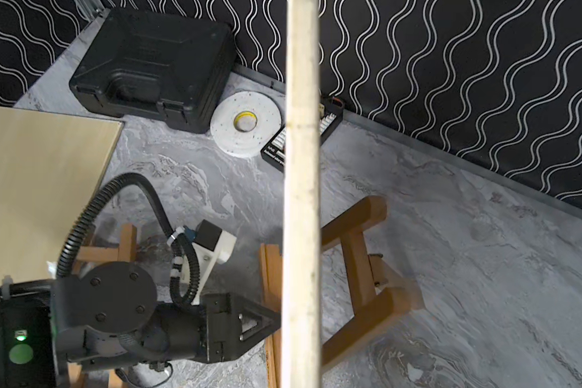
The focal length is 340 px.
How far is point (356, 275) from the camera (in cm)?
34.0
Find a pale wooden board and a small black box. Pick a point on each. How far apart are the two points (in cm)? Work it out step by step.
Pale wooden board: pixel (8, 189), depth ≈ 55.3 cm
Small black box: pixel (156, 63), depth ≈ 55.6 cm
Gap across the image ≈ 30.9 cm
Depth gap = 55.6 − 55.3 = 0.3 cm
Distance = √(gap across the image² + depth gap²) = √(30.9² + 0.3²) = 30.9 cm
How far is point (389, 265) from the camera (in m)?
0.500
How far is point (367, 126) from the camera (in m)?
0.585
